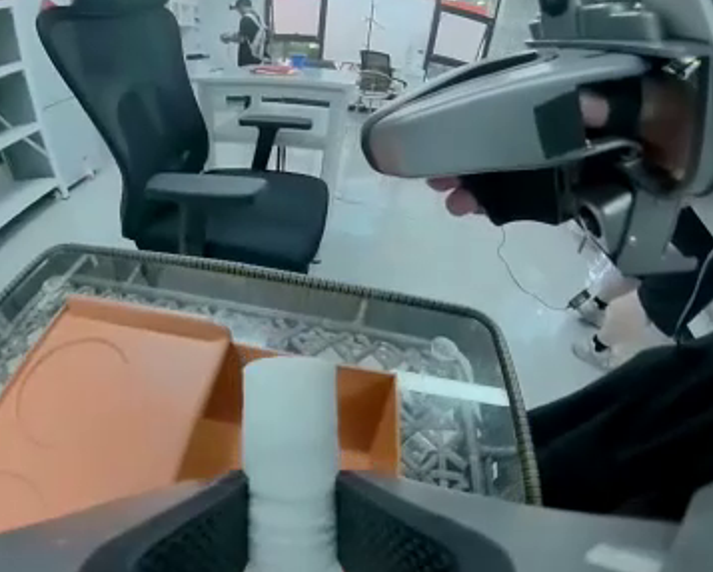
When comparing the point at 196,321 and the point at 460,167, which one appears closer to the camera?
the point at 460,167

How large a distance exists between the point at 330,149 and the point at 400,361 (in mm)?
998

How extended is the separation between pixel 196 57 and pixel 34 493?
15.822ft

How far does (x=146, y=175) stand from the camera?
0.637m

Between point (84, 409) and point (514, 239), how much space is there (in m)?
2.293

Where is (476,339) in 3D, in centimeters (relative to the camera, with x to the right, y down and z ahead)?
(13.9, 5.8, 34.6)

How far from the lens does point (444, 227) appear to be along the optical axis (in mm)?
1910

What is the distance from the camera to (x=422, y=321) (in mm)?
347

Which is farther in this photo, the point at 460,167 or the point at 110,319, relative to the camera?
the point at 110,319

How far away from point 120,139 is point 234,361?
27.48 inches

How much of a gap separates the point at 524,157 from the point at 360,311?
252 millimetres

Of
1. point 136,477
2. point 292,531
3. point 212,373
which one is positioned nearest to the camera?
point 292,531

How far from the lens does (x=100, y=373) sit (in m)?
0.138

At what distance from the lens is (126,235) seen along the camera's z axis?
62.5 cm

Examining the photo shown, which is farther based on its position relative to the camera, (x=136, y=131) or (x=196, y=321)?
(x=136, y=131)

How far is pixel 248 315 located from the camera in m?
0.305

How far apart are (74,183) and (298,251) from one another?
2269 mm

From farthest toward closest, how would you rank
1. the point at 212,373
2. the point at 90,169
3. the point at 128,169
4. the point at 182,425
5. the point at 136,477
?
the point at 90,169, the point at 128,169, the point at 212,373, the point at 182,425, the point at 136,477

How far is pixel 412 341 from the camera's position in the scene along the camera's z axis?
1.087 ft

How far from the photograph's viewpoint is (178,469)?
11.7cm

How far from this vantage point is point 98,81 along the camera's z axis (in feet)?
1.496

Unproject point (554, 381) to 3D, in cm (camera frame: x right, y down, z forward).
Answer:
(88.0, 38.4, 122.6)

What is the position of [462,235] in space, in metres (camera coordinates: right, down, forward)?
(0.651, -0.315, 1.888)
